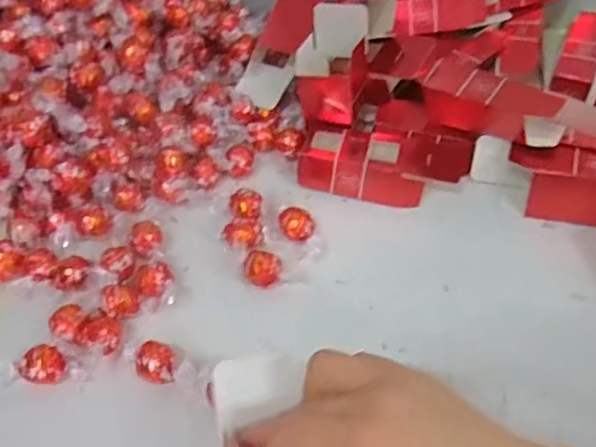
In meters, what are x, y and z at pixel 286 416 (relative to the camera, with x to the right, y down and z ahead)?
(-0.005, 0.085, 0.270)

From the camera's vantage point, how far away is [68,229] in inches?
20.33

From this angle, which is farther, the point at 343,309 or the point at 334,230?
the point at 334,230

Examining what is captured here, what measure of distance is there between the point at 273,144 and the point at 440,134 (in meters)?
0.153

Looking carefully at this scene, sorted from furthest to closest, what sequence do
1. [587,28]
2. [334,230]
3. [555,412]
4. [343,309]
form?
1. [587,28]
2. [334,230]
3. [343,309]
4. [555,412]

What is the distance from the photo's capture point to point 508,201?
532 millimetres

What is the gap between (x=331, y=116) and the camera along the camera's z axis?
56.5cm

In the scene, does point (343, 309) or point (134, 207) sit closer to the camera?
point (343, 309)

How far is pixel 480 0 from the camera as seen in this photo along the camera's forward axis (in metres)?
0.616

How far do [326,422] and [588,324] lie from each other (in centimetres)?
28.7

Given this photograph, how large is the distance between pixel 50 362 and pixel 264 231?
19.2 cm

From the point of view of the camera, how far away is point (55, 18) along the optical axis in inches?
22.86

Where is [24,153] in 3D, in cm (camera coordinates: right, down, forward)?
(-22.9, -5.9, 51.3)

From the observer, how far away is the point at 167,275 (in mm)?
478

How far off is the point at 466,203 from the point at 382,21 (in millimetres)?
192

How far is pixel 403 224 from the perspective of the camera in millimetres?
535

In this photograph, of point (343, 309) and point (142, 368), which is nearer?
point (142, 368)

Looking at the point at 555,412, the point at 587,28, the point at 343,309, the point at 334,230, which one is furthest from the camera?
the point at 587,28

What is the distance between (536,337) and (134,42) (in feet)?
1.412

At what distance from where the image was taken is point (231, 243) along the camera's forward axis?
1.633ft

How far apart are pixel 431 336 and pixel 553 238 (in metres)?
0.140

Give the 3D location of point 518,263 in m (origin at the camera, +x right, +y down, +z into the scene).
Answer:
(0.178, 0.032, 0.495)

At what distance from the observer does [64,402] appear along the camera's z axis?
443 millimetres
